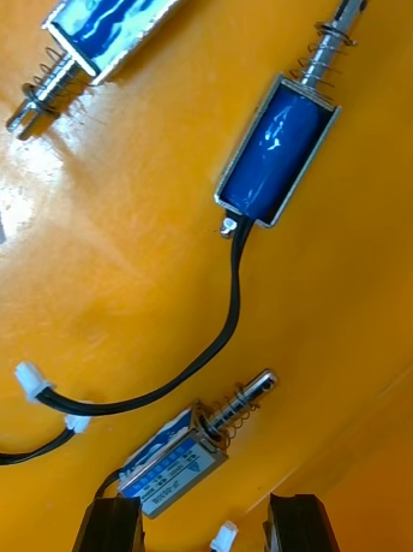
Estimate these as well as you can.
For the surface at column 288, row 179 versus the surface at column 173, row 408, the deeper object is the surface at column 173, row 408.
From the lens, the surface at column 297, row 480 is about 14.1 centimeters away.
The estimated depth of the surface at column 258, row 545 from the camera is 14.5 centimeters.
